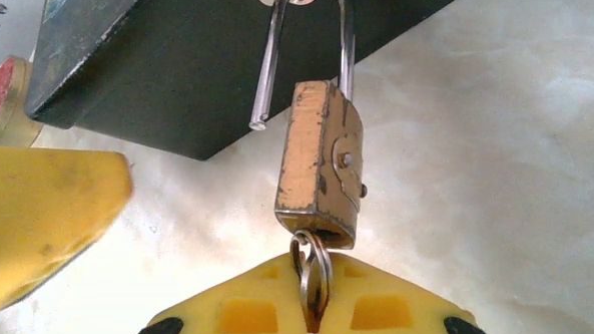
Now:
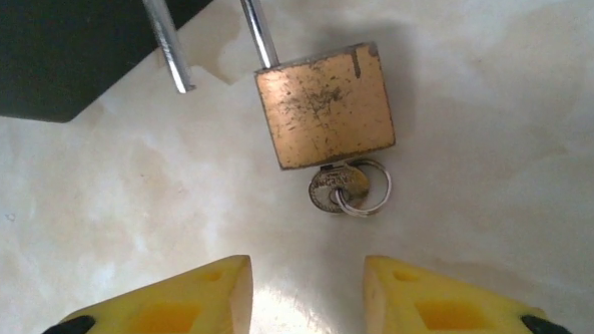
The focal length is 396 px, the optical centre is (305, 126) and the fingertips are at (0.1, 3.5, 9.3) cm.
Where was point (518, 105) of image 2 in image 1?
[590, 174]
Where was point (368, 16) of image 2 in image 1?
[460, 93]
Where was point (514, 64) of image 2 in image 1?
[586, 140]
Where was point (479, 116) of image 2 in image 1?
[554, 181]
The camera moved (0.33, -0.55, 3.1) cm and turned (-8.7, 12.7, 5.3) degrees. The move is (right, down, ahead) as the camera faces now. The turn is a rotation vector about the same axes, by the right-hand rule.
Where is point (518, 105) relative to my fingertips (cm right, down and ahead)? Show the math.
In image 1: (590, 174)
Lens distortion: small
Corrected for the turn = (590, 174) rotated by (8.7, -12.7, -5.3) degrees = (473, 92)
Shift in x = 473 − 518 = -45 px
Pixels from centre = 473 − 305 = 168 px
Depth = (focal length × move right − pixels from centre × move ahead) ÷ shift = (396 × 0.33 − 168 × 3.1) ÷ (-45) = (130.68 − 520.8) ÷ (-45) = -390.12 ÷ (-45) = 8.7 cm
Right of the camera = (x − centre x) × depth ÷ focal length = (518 − 305) × 8.7 ÷ 396 = 4.7 cm
Down from the camera = (y − centre y) × depth ÷ focal length = (105 − 126) × 8.7 ÷ 396 = -0.5 cm
Offset = (right, down, depth) − fingertips = (4.7, -0.5, 8.7) − (0.1, 3.5, 9.3) = (4.6, -4.0, -0.6) cm
Is that point where the fingertips would close? no
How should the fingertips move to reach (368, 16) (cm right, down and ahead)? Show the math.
In image 1: (460, 93)
Lens distortion: small
Corrected for the turn = (460, 93) rotated by (8.7, -12.7, -5.3) degrees = (362, 25)
Shift in y = 25 − 16 = 9 px, too small to triangulate
Depth by eye ≈ 11.0 cm
Right of the camera = (x − centre x) × depth ÷ focal length = (368 − 305) × 11.0 ÷ 396 = 1.8 cm
Down from the camera = (y − centre y) × depth ÷ focal length = (16 − 126) × 11.0 ÷ 396 = -3.1 cm
Offset = (right, down, depth) − fingertips = (1.8, -3.1, 11.0) − (0.1, 3.5, 9.3) = (1.7, -6.6, 1.7) cm
Is that point where the fingertips would close? no
